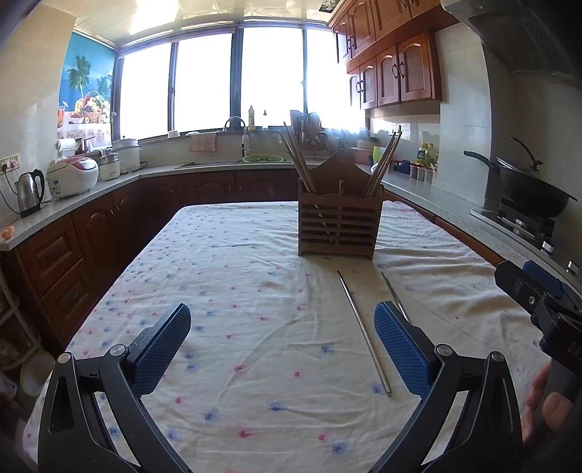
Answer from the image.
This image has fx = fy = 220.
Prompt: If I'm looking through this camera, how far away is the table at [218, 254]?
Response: 40.4 centimetres.

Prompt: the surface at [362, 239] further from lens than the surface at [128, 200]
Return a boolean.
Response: False

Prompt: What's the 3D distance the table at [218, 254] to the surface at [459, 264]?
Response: 49.4 centimetres.

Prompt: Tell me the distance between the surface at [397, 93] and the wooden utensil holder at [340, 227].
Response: 121.8 centimetres.

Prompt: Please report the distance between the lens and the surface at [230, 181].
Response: 141.7 centimetres.

